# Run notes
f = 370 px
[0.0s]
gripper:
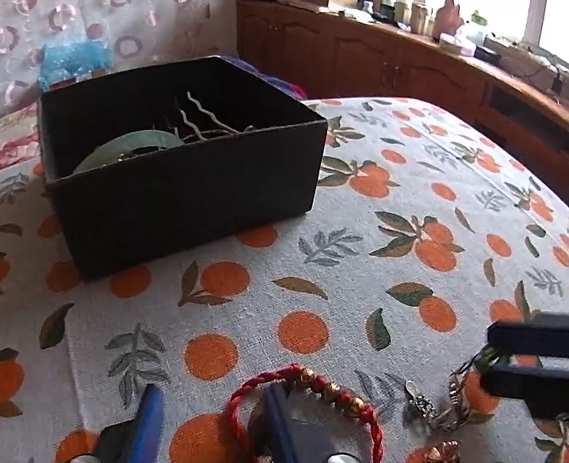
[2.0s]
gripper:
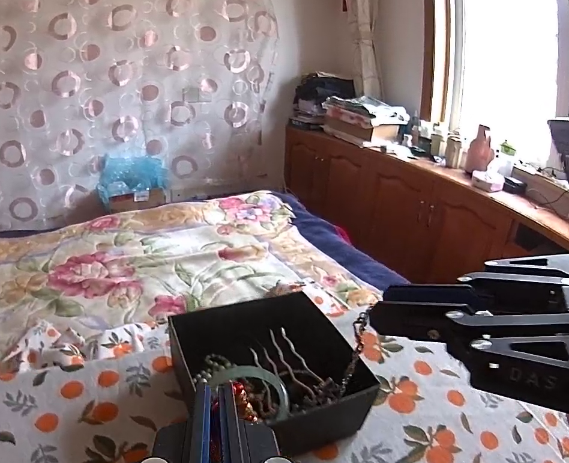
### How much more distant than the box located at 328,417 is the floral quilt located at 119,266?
about 78.4 cm

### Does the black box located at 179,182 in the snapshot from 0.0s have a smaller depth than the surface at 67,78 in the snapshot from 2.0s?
yes

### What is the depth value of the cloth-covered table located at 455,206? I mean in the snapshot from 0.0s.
about 24.4 cm

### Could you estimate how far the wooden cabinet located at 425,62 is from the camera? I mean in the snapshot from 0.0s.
about 123.3 cm

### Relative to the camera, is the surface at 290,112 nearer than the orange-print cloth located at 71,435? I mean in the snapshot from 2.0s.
no

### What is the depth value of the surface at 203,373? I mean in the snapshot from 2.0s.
about 29.8 cm

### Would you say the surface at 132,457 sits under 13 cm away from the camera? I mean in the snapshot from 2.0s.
no

